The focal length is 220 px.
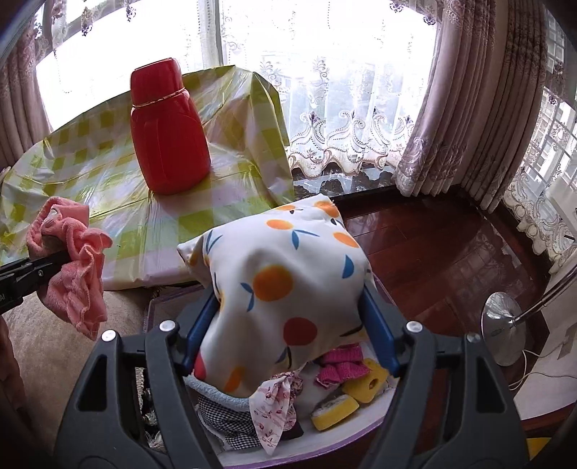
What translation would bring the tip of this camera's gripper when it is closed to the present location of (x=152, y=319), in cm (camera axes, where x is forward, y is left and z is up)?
(10.4, 18.7, -9.0)

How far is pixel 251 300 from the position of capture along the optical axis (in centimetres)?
8.3

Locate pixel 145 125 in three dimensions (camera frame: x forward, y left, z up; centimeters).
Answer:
(24.5, 21.0, 14.2)

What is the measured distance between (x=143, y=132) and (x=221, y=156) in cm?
18.7

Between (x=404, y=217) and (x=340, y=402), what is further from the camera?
(x=404, y=217)

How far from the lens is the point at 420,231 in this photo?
1.105m

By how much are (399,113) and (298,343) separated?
1.199 metres

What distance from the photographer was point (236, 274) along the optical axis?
0.086 m

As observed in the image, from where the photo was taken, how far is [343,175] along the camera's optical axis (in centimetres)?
126.3

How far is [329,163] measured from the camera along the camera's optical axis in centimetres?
119.2

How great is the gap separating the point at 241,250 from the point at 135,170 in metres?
0.499

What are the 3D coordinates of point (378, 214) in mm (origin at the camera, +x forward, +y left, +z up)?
(1185, -486, 59)

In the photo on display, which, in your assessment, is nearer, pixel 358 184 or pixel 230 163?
pixel 230 163

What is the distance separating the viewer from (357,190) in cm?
119.3

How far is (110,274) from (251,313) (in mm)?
294

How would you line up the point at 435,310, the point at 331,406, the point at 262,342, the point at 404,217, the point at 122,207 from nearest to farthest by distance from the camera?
the point at 262,342 → the point at 331,406 → the point at 122,207 → the point at 435,310 → the point at 404,217

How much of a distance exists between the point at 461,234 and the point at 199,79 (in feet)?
5.091

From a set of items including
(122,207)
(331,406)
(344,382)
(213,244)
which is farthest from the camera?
(122,207)

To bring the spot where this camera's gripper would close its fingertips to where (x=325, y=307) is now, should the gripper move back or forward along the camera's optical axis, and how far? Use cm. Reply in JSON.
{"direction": "back", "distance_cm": 3.9}

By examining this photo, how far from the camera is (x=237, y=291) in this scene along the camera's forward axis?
0.271 feet

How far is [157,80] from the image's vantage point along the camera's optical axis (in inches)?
8.98

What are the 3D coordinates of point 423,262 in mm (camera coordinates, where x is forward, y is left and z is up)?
(967, -658, -190)

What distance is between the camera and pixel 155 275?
0.244 metres

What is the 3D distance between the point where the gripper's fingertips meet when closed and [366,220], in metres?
1.100

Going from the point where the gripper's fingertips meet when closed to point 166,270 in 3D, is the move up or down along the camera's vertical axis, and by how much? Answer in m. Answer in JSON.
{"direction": "down", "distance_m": 0.022}

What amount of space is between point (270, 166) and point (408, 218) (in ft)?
3.586
